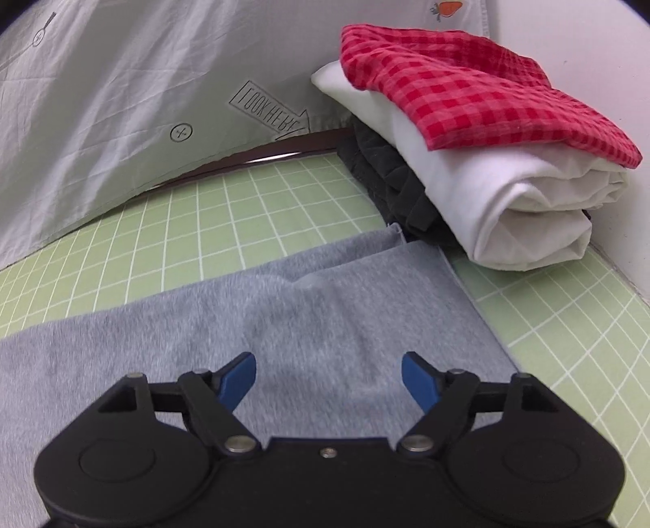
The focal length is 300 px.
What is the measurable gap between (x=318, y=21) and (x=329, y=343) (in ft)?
1.252

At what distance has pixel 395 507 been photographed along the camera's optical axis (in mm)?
39

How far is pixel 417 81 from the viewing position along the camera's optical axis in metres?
0.144

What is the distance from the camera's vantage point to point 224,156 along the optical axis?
37.0 centimetres

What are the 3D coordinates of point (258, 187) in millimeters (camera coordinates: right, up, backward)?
(-93, 120, -363)

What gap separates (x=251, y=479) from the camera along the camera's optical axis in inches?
1.78

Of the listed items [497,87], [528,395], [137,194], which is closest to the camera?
[528,395]

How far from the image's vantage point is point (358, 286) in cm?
22.8

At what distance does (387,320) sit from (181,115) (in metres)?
0.327

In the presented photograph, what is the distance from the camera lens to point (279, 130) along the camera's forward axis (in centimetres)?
38.6

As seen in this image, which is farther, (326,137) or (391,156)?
(326,137)

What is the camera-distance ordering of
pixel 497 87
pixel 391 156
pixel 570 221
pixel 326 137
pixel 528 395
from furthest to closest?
pixel 326 137 → pixel 391 156 → pixel 570 221 → pixel 497 87 → pixel 528 395

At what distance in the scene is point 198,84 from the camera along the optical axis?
0.897 ft

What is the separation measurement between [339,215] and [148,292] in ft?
0.666

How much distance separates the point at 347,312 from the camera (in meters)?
0.209

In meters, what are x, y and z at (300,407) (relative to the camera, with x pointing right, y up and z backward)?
(-0.018, -0.071, -0.161)

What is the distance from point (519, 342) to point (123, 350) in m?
0.299

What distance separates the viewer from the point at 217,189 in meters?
0.363

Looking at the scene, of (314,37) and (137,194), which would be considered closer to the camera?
(314,37)

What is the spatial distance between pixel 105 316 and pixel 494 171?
0.939 feet

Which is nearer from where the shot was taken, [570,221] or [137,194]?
[570,221]

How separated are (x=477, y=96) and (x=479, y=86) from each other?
0.011m

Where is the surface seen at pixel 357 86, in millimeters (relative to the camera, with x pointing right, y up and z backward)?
(20, 154, -203)
